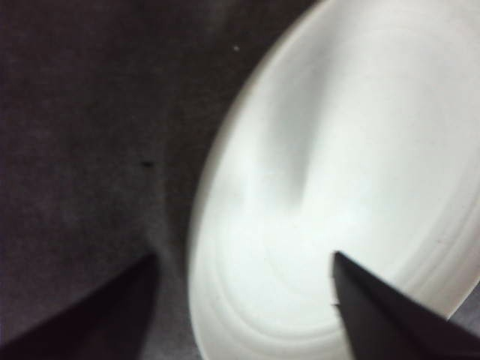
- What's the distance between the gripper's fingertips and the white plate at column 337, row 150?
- 5.8 centimetres
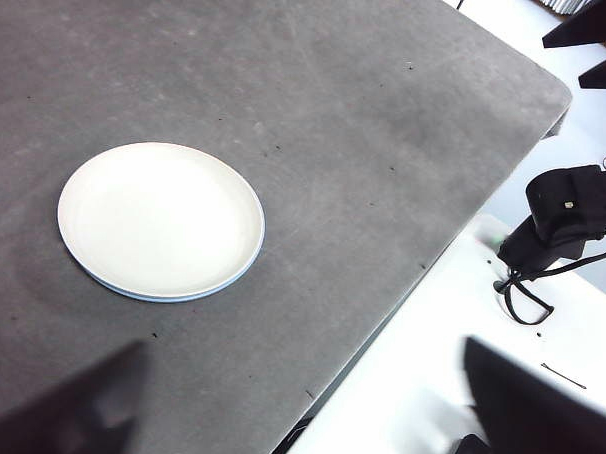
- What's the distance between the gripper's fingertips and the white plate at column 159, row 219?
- 41.5 centimetres
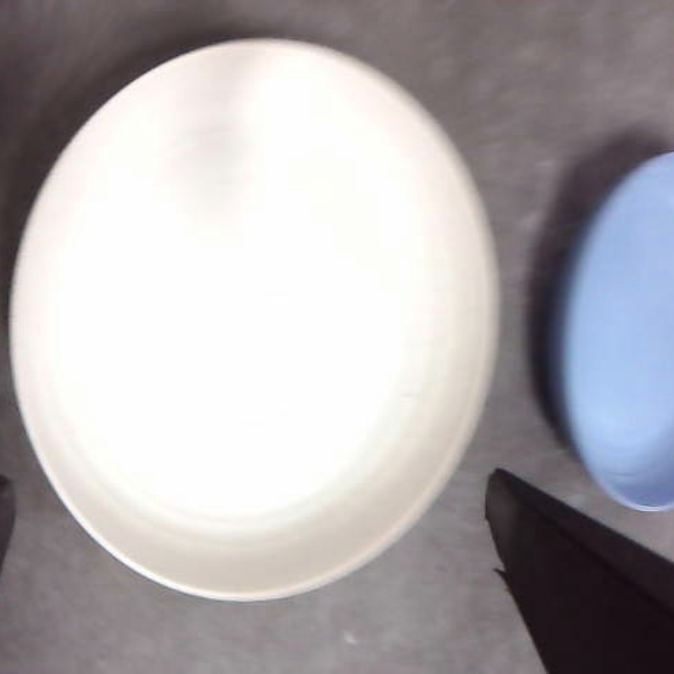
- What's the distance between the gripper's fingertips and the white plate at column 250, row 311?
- 13.8 centimetres
